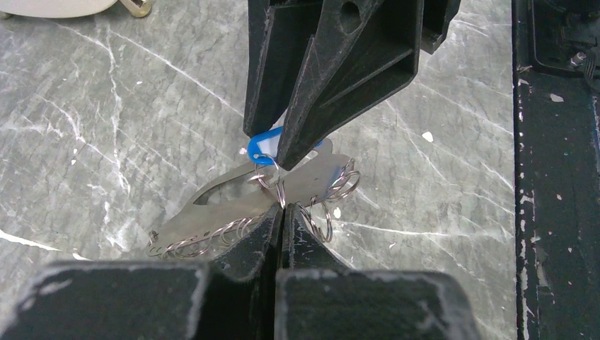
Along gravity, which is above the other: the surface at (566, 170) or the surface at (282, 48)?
The surface at (282, 48) is higher.
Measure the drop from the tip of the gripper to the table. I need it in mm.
I'd estimate 85 millimetres.
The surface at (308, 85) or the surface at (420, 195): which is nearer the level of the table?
The surface at (420, 195) is lower.
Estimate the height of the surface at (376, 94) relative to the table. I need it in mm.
It's 108 millimetres up.
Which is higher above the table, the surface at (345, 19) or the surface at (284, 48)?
The surface at (345, 19) is higher.
